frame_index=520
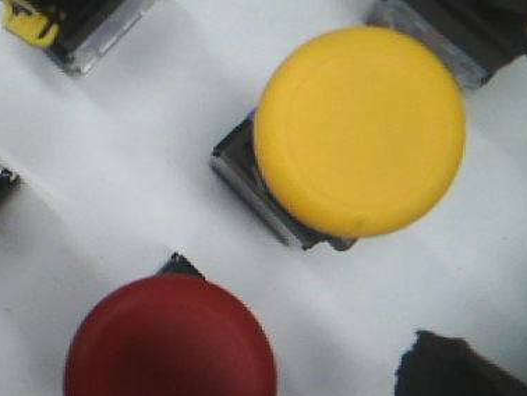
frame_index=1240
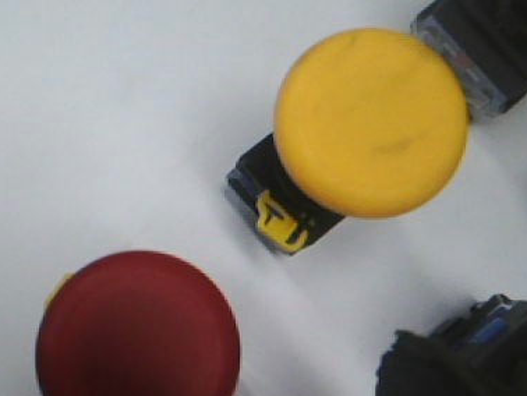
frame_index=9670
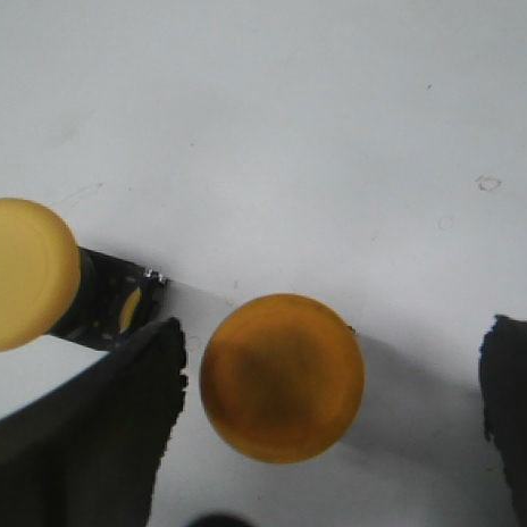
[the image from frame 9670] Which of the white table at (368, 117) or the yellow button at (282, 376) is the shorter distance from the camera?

That would be the yellow button.

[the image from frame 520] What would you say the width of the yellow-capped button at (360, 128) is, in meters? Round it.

Best guess: 0.04m.

